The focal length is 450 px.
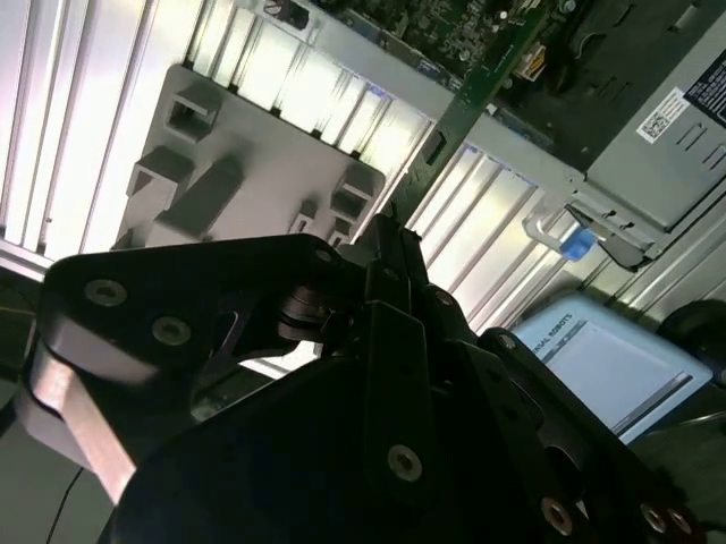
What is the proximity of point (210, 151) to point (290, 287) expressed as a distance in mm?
338

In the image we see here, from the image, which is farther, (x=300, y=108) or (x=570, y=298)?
(x=570, y=298)

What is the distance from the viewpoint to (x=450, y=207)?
0.435m

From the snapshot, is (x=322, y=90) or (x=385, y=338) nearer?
(x=385, y=338)

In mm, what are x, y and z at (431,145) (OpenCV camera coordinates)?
(27, -48, 174)

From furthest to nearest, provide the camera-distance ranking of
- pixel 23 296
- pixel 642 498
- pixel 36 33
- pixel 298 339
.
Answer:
pixel 23 296 → pixel 36 33 → pixel 298 339 → pixel 642 498

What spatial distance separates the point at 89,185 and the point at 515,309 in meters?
0.455

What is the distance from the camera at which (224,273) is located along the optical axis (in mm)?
92

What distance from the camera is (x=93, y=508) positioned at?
61.76 inches

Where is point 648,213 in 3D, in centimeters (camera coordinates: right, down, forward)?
(16.3, -3.1, 25.3)

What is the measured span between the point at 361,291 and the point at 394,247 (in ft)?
0.107

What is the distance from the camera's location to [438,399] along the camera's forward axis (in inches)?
3.70

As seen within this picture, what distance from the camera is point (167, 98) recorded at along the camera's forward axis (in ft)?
1.252

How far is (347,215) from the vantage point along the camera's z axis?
0.391m

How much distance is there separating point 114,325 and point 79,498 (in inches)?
76.56

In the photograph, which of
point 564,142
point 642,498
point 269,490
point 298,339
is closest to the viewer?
point 269,490

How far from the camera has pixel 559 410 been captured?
0.104 metres

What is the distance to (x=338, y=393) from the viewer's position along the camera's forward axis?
7.9 centimetres

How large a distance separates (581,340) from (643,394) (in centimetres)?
13.0

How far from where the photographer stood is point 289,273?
0.339 feet

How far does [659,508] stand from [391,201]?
0.129m

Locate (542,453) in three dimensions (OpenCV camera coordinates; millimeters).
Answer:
(31, 32, 77)

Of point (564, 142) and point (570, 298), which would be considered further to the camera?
point (570, 298)
